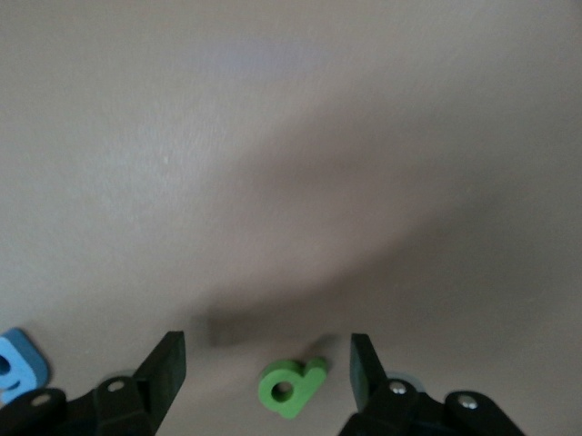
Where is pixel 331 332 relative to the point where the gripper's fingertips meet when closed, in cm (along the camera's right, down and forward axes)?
(2.9, -0.4, 0.8)

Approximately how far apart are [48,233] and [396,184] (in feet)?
0.544

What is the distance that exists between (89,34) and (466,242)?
0.193m

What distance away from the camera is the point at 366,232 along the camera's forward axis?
163 mm

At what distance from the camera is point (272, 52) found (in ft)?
0.496

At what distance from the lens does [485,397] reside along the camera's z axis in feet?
0.334

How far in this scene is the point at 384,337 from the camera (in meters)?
0.171

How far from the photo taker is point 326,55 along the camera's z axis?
0.495 ft

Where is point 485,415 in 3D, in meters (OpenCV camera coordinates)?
(0.053, 0.054, 0.095)

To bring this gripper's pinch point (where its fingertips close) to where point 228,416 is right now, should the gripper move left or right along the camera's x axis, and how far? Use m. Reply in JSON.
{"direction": "left", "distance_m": 0.023}

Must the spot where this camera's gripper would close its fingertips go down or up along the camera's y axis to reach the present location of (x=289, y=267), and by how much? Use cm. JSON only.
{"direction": "up", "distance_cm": 3.7}

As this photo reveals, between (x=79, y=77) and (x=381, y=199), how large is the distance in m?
0.146

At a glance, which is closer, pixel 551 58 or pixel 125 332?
pixel 551 58

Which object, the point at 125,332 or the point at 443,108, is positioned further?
the point at 125,332

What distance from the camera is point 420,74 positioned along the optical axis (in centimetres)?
15.1

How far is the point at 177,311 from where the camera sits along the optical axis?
0.172 meters

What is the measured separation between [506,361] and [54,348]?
22.7cm

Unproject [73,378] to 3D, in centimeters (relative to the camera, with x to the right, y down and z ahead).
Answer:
(-11.4, 8.2, 18.0)

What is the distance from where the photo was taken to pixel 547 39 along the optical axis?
0.483ft

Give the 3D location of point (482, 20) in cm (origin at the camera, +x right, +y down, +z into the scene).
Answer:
(8.0, -8.4, 14.7)

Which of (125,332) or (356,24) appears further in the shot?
(125,332)

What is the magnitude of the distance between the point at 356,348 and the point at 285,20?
139mm

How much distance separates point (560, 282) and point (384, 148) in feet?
0.346

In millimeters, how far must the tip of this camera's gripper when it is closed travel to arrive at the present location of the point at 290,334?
13

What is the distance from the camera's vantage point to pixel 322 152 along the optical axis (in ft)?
0.517
